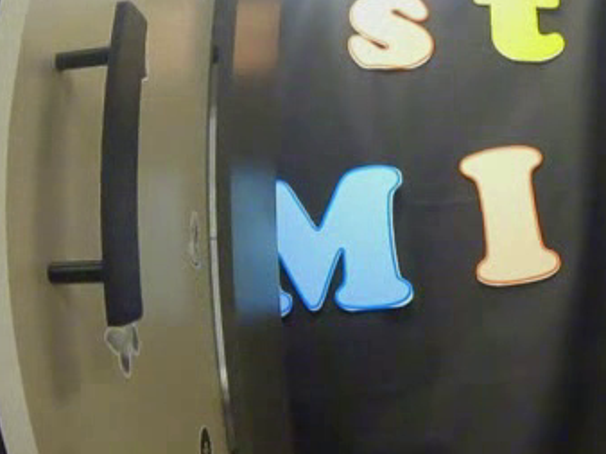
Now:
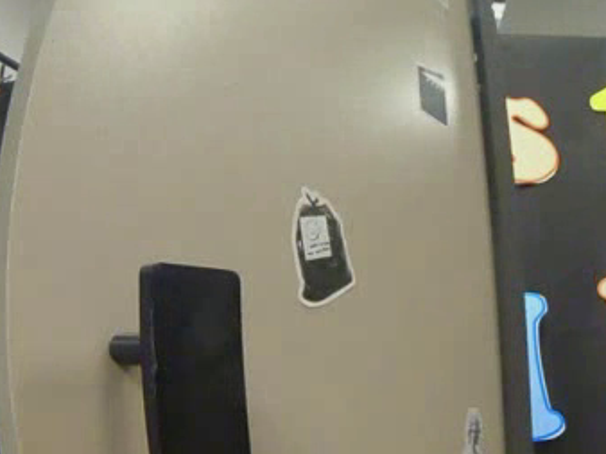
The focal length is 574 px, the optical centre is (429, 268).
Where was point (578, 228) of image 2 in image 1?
[445, 110]
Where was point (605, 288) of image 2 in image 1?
[466, 165]
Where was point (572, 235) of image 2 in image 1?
[438, 116]
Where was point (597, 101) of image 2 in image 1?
out of view
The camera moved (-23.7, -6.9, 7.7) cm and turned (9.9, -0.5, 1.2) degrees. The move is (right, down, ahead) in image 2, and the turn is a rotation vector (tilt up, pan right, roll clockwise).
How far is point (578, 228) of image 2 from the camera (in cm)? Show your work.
Match in image 1: (445, 110)
Lens distortion: too large to triangulate
Depth by eye ~ 101.1 cm
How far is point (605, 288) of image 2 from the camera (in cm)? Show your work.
Match in image 1: (466, 165)
Lens distortion: too large to triangulate
Depth by eye ~ 97.8 cm
